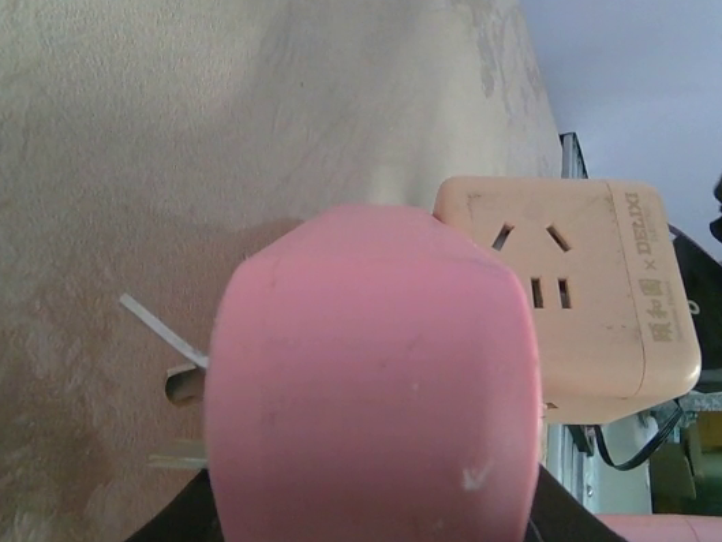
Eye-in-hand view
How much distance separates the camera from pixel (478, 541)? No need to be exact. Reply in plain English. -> Pixel (478, 541) sits 0.06 m from the camera.
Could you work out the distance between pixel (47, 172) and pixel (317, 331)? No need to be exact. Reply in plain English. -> A string stretched from pixel (47, 172) to pixel (317, 331) would measure 0.07 m.
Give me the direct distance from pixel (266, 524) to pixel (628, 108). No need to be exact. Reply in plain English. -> The actual distance between pixel (266, 524) and pixel (628, 108) is close to 0.74 m.
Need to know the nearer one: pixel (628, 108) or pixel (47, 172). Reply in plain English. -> Of pixel (47, 172) and pixel (628, 108), the one nearer the lens is pixel (47, 172).
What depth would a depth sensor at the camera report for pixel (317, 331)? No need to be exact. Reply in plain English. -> Pixel (317, 331) is at a depth of 0.06 m.
